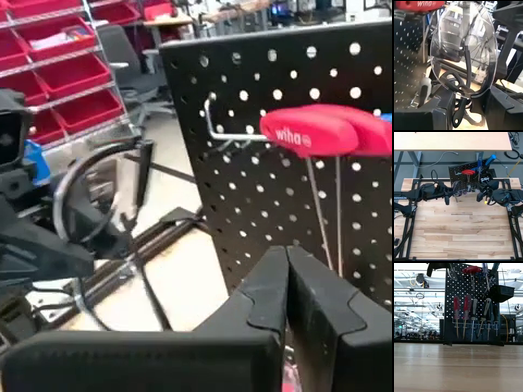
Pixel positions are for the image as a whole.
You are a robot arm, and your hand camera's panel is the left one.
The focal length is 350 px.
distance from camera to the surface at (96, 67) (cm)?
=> 361.7 centimeters
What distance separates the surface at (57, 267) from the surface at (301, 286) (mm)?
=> 180 millimeters
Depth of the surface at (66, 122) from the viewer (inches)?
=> 141.9 inches
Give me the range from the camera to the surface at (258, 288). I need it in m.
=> 0.073 meters
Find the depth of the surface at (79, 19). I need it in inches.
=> 135.0 inches
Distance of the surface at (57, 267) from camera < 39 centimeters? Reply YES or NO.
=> YES
